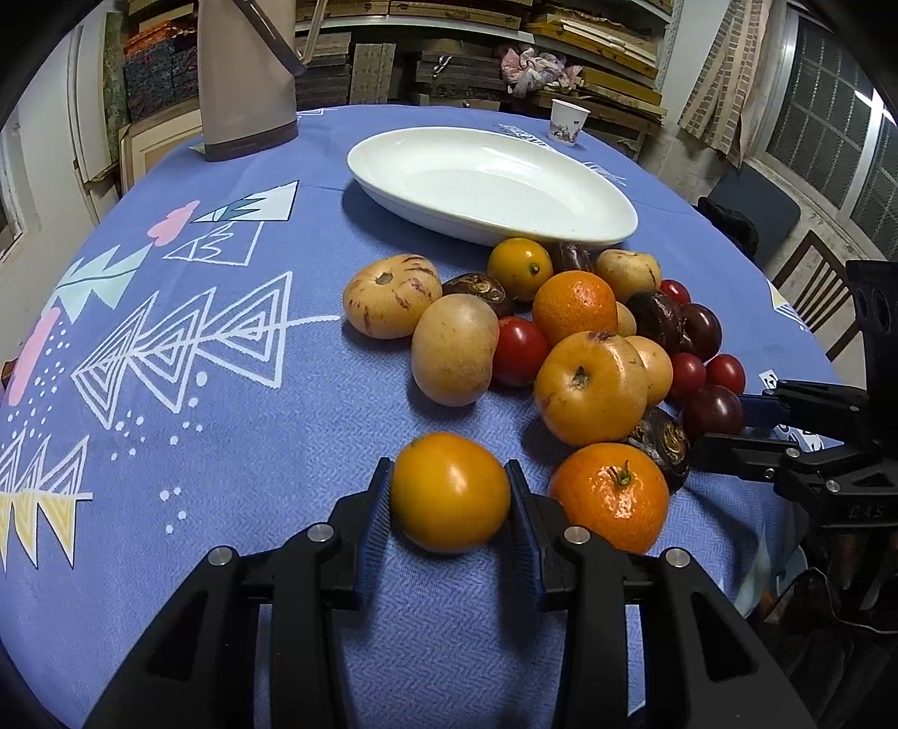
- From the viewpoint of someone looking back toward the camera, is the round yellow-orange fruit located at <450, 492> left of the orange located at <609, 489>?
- No.
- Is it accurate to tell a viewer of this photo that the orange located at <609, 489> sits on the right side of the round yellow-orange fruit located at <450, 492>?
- Yes.
